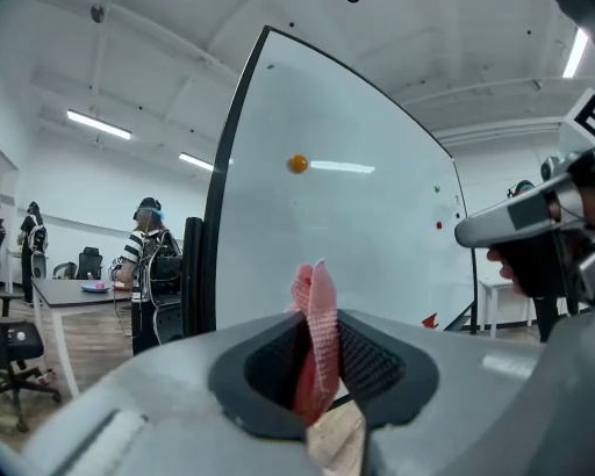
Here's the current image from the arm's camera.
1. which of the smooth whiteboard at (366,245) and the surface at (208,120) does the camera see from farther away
the surface at (208,120)
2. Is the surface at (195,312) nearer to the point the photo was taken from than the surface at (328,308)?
no
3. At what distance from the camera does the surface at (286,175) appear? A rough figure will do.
11 inches
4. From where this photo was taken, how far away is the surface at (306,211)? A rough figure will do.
12 inches
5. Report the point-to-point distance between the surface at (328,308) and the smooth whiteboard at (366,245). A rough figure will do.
11 inches
